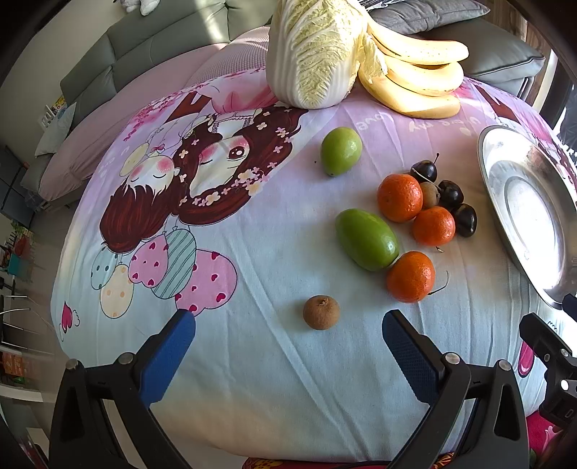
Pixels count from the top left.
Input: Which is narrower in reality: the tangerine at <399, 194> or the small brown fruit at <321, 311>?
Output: small brown fruit
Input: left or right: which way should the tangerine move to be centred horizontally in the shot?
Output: left
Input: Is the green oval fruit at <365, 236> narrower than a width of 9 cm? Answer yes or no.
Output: yes
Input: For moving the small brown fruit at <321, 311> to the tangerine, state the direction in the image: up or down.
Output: up
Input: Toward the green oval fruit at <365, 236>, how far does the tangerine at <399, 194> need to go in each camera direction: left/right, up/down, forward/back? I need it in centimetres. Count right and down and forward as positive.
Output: [-3.3, 3.4, -0.5]
